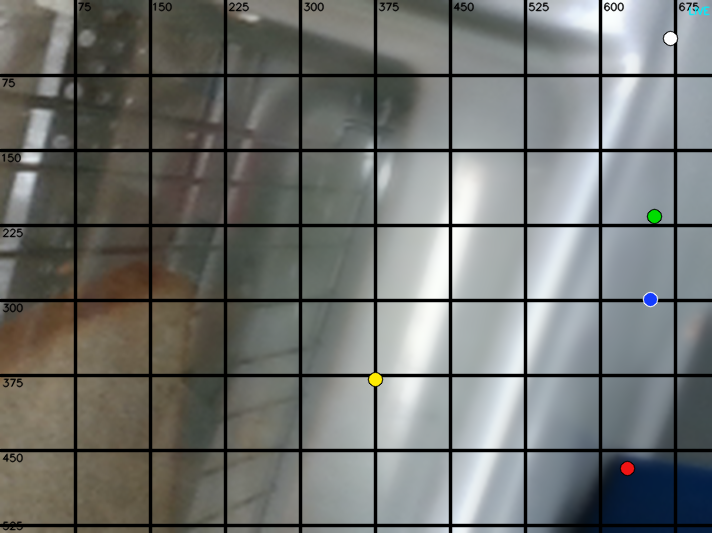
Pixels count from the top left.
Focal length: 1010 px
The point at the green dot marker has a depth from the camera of fifteen centimetres.
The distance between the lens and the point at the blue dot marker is eighteen centimetres.
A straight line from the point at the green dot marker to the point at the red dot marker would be seven centimetres long.
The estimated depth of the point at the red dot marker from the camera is twenty centimetres.
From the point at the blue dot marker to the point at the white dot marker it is seven centimetres.
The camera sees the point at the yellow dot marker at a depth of thirteen centimetres.
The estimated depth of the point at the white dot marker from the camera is twelve centimetres.
